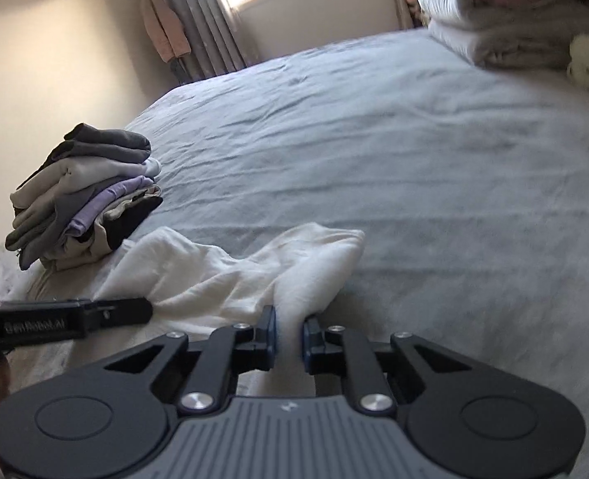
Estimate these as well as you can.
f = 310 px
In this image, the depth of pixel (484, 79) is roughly 417mm.
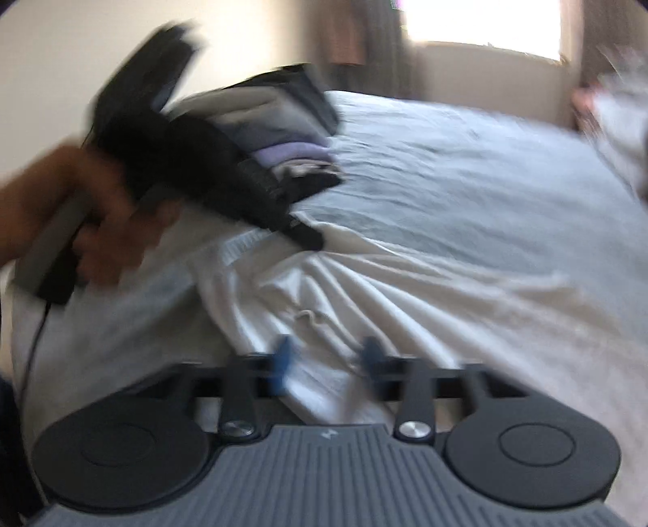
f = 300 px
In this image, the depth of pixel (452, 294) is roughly 195mm.
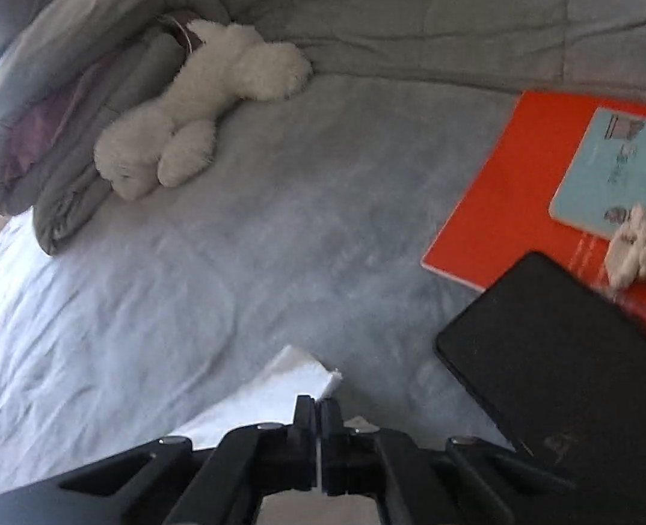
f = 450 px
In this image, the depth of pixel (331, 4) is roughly 470mm.
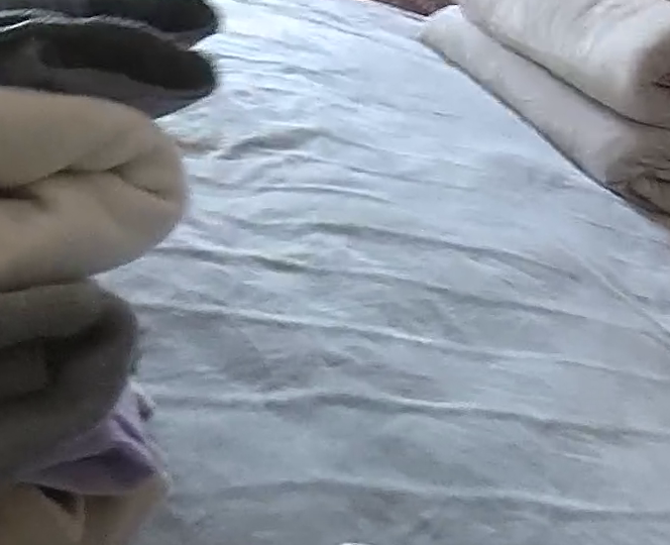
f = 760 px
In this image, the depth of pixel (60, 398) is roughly 160mm.
